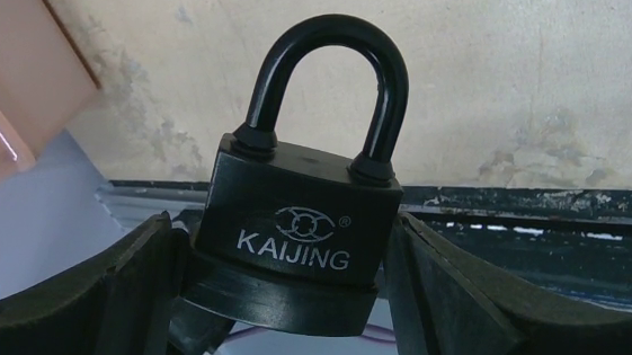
<question>longest dimension the black padlock at <288, 243>
a. 1.8 inches b. 3.4 inches</question>
<answer>b</answer>
<question>open gripper how much for the black padlock at <288, 243>?
a. 13.8 inches b. 3.7 inches c. 7.2 inches d. 2.0 inches</question>
<answer>d</answer>
